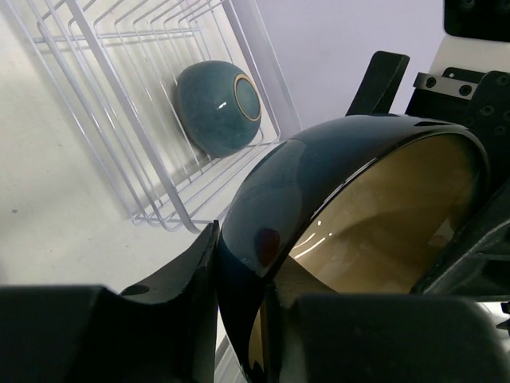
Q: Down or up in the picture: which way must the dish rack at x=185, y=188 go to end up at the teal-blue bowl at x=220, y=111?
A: up
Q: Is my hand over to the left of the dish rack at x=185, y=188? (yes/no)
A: No.
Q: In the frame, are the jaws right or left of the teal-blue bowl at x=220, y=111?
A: right
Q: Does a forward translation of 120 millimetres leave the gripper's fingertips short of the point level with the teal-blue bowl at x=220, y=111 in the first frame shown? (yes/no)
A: Yes.
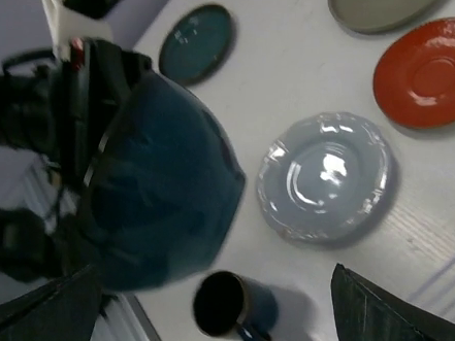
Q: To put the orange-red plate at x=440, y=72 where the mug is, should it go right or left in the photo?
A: left
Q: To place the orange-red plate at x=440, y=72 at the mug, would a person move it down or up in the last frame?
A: down
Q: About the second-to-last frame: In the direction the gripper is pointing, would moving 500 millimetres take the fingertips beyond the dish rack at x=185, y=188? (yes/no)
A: Yes.
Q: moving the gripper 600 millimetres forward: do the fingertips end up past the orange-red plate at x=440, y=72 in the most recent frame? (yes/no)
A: Yes.
